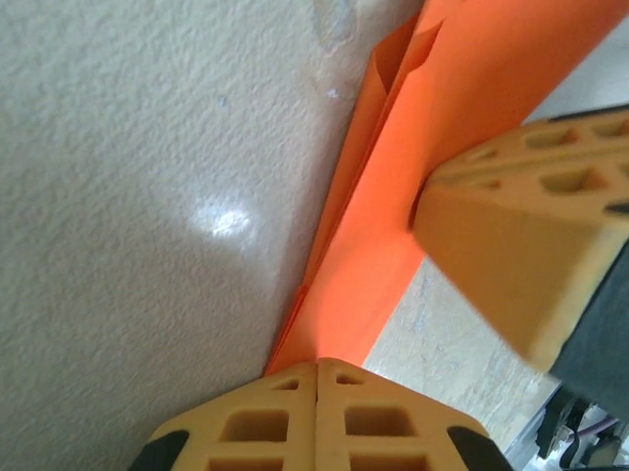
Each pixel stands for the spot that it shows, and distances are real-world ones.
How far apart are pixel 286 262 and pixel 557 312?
0.161 feet

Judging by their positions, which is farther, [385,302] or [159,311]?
[385,302]

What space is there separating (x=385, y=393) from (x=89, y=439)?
0.159ft

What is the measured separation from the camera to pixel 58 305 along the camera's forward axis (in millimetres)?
52

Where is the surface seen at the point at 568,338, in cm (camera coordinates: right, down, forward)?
(4.7, 1.9, 7.7)

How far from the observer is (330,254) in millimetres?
81

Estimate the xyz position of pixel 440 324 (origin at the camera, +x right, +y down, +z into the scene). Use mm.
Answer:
(40, 28, 132)

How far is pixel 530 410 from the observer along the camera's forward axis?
27.9 cm

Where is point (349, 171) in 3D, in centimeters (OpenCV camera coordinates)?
(0.6, -1.2, 7.6)

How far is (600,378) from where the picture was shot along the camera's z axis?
79 mm

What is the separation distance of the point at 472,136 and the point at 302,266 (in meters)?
0.052

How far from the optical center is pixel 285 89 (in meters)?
0.062

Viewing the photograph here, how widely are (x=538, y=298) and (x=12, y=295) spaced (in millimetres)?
81

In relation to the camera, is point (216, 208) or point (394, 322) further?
point (394, 322)

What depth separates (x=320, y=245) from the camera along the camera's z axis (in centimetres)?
8.0

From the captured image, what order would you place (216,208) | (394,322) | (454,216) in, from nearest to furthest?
(216,208)
(454,216)
(394,322)

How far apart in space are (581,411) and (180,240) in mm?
403

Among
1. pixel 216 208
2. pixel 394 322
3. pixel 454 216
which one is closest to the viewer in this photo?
pixel 216 208

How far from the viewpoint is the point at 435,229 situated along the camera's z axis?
0.091 meters

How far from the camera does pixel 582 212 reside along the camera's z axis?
0.067 metres

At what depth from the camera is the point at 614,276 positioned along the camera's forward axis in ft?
0.222

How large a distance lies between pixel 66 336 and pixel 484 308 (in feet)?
0.244

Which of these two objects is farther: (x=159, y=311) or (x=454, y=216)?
(x=454, y=216)
